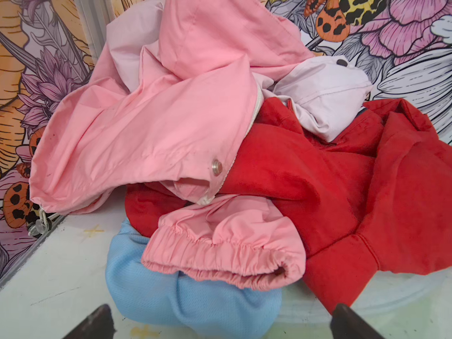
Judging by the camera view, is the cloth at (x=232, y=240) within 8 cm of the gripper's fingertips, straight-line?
Yes.
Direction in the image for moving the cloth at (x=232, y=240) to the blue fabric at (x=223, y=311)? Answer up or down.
Down.
